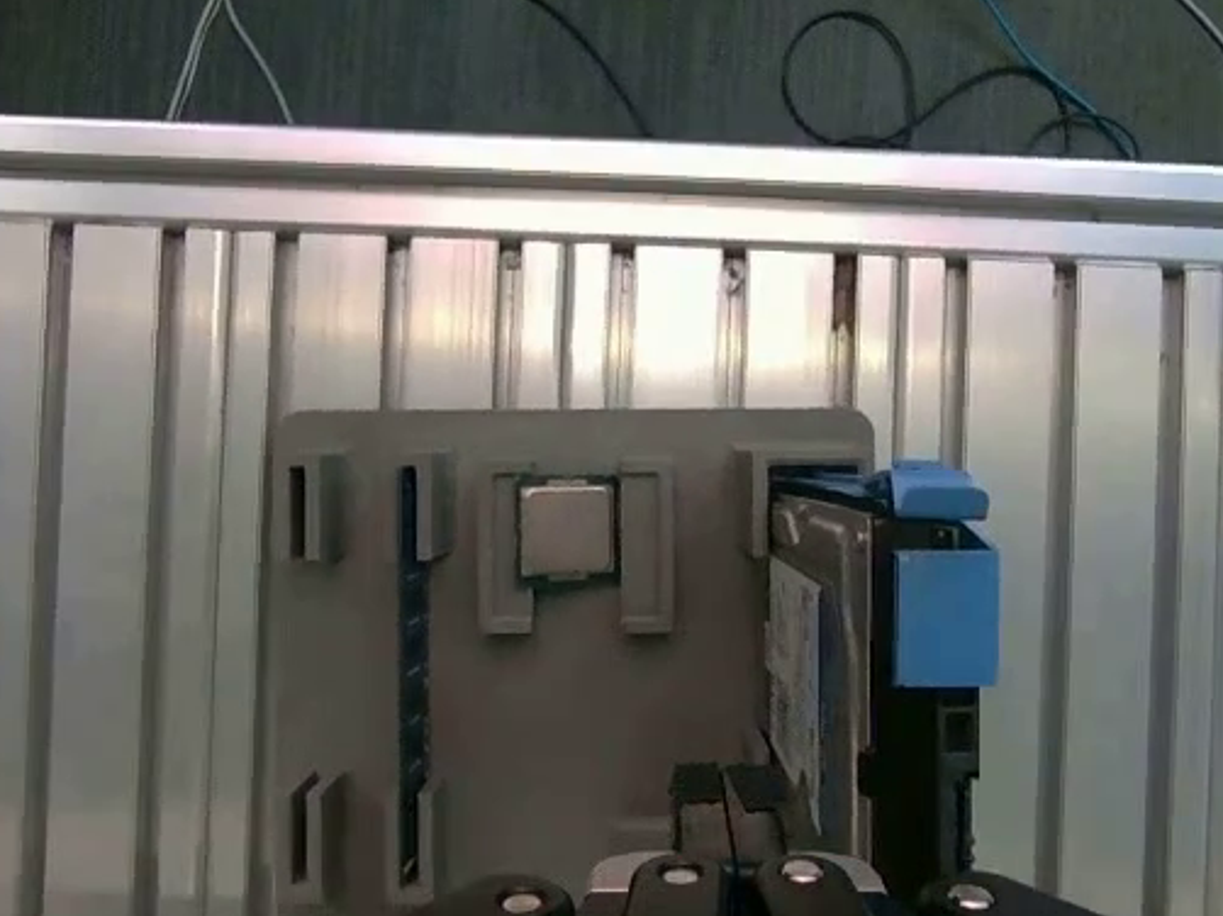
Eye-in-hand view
> Which side of the processor chip @ column 566, row 532 would I tap, left or right as seen in the image, to move it closer to the disk @ column 819, row 658?
Left
> Switching this landscape shot to portrait by rotating it 90 degrees to the left, is the processor chip @ column 566, row 532 below or above the disk @ column 819, row 658?
Below
